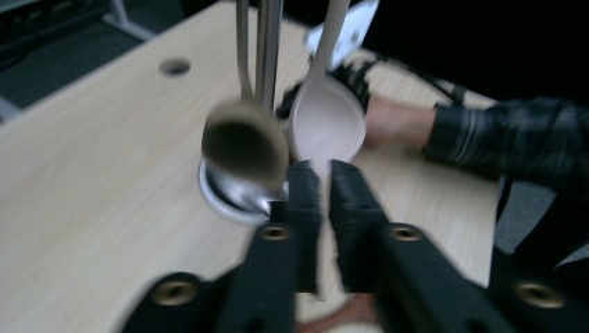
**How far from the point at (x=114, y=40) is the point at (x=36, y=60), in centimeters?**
Around 36.1 centimeters.

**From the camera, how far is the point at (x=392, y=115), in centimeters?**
I'd say 35.6 centimeters.

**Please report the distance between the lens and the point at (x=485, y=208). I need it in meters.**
It's about 0.389 meters away.

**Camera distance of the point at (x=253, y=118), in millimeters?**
Approximately 233 millimeters.

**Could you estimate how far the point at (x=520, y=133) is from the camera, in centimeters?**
34.4 centimeters.

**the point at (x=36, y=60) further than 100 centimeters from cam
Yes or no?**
yes

